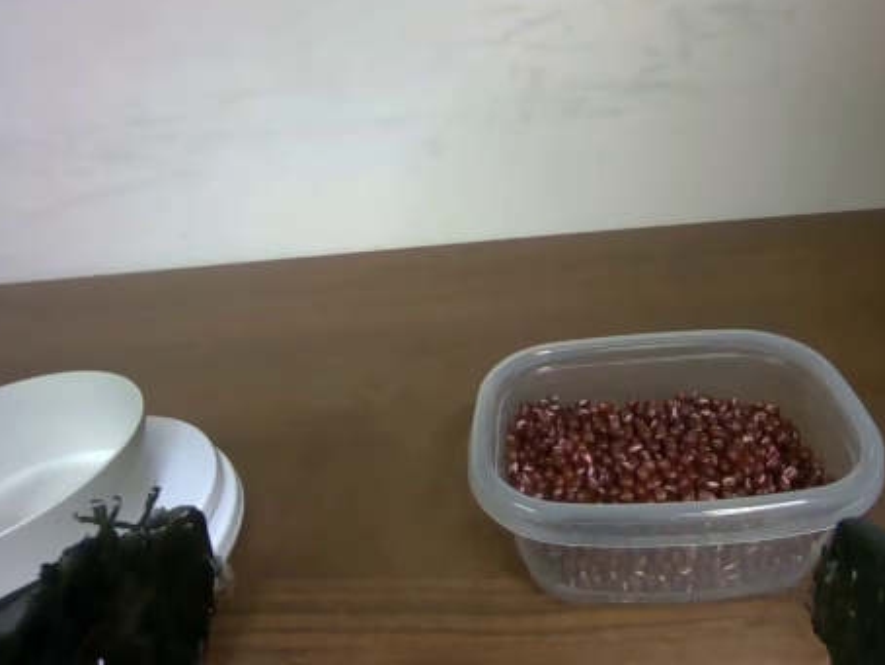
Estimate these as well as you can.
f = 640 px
Prompt: The bowl at 679,550 — depth?
(A) 57.7 cm (B) 90.4 cm (C) 23.5 cm (D) 36.8 cm
Response: (C) 23.5 cm

Prompt: Edge to edge, how wide is the bowl at 679,550?
(A) 8.3 cm (B) 15.5 cm (C) 28.9 cm
Response: (B) 15.5 cm

